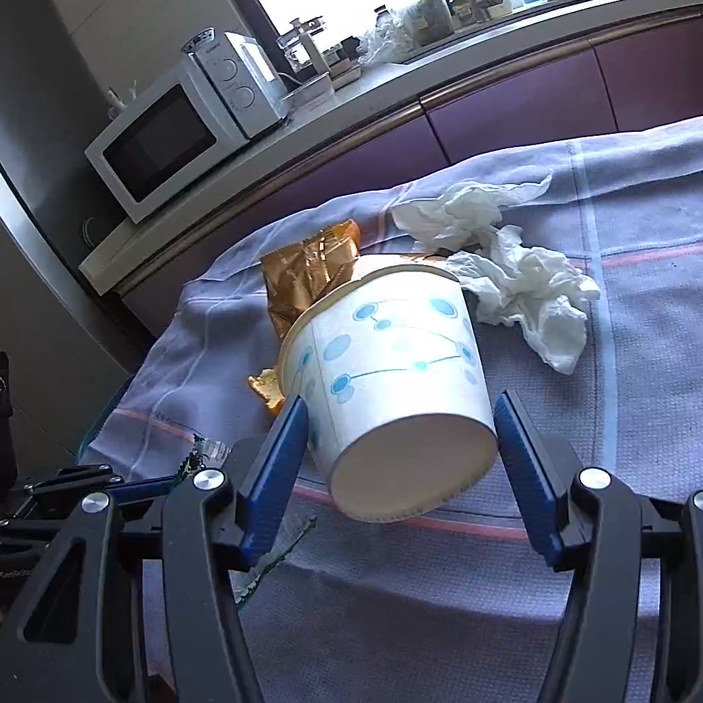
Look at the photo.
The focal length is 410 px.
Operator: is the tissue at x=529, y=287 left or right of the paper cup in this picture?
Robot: right
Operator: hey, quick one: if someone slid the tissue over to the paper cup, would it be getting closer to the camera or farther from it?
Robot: closer
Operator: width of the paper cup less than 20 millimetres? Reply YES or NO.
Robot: NO
